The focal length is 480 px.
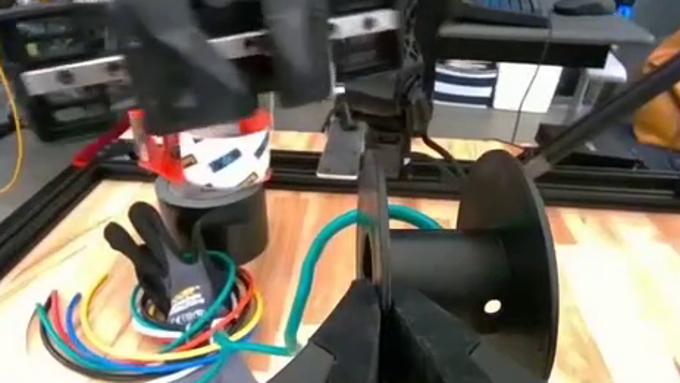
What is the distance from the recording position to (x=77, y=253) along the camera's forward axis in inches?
18.39

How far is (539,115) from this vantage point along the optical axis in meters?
3.088

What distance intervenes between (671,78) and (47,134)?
0.562 meters

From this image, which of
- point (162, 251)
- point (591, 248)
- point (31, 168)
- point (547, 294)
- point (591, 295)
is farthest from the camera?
point (31, 168)

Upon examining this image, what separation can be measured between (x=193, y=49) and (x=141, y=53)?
0.032m

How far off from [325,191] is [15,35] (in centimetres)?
41.1

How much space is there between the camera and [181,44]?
0.181 meters

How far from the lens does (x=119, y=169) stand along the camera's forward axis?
59.8cm

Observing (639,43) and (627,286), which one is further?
(639,43)

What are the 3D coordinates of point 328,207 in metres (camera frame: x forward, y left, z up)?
(0.557, 0.014, -0.020)

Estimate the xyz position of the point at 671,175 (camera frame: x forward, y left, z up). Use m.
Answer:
(0.603, -0.413, 0.019)

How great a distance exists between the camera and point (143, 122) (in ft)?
0.685

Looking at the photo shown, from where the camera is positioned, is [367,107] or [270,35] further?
[367,107]

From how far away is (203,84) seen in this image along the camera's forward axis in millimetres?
172

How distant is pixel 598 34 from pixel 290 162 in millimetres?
631

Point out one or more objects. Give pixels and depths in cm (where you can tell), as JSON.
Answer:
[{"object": "black reel", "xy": [469, 263], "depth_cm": 12.9}, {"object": "green cord", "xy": [313, 250]}]

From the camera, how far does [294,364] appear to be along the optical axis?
0.066 metres

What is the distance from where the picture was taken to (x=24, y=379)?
33.5 cm
